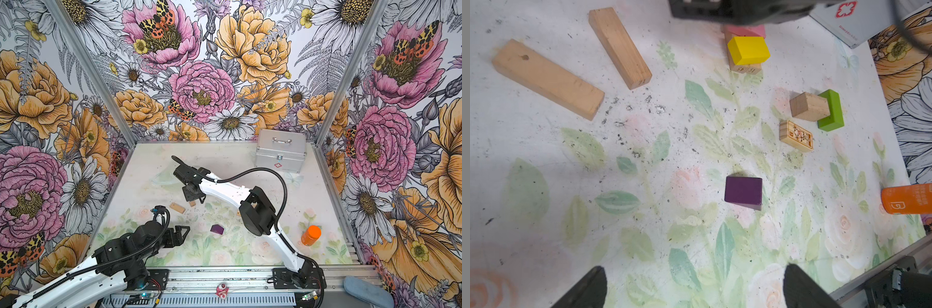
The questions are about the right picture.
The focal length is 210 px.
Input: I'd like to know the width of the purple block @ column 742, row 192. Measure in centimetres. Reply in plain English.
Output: The estimated width of the purple block @ column 742, row 192 is 4.2 centimetres.
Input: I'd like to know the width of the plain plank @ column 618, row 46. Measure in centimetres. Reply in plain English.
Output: The estimated width of the plain plank @ column 618, row 46 is 2.8 centimetres.
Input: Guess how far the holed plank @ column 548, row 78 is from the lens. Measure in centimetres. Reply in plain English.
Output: In camera coordinates, the holed plank @ column 548, row 78 has a depth of 16.8 centimetres.
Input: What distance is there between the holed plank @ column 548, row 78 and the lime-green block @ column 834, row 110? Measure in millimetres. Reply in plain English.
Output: In the real scene, the holed plank @ column 548, row 78 and the lime-green block @ column 834, row 110 are separated by 405 millimetres, point to point.
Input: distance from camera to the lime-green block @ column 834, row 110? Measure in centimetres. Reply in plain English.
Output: The distance from the camera to the lime-green block @ column 834, row 110 is 35.5 centimetres.
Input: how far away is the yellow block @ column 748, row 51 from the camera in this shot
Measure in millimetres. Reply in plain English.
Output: The distance between the lens and the yellow block @ column 748, row 51 is 277 millimetres.
